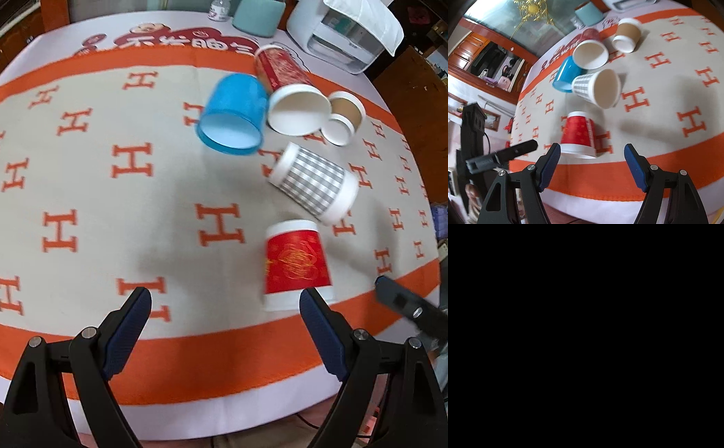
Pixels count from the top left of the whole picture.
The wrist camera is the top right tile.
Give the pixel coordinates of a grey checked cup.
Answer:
(596, 88)

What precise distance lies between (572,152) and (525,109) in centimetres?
50.7

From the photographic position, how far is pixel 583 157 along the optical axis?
8.37 inches

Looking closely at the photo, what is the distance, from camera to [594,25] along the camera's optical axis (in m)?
0.449

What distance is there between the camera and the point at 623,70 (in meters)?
0.238

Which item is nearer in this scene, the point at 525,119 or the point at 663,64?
the point at 663,64

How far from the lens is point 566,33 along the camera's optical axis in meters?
0.660

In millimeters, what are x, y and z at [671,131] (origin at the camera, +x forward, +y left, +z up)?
(138, -139, -31)

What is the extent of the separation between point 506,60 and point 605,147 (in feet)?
9.293

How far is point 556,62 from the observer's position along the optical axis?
0.496 m

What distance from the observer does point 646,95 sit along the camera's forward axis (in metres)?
0.186

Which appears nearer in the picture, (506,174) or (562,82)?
(506,174)

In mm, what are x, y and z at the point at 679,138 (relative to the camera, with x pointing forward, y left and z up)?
(124, -150, -42)

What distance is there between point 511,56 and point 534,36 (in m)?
2.009

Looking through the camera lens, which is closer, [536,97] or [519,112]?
[536,97]

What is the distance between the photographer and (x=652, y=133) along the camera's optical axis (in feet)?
0.520

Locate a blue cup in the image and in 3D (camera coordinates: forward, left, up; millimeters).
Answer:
(566, 74), at (282, 54, 103)

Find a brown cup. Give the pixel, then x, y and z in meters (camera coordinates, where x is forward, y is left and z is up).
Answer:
(626, 36), at (0.202, -0.092, 0.179)

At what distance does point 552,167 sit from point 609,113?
16.4cm

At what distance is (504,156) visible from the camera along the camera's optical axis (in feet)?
0.374
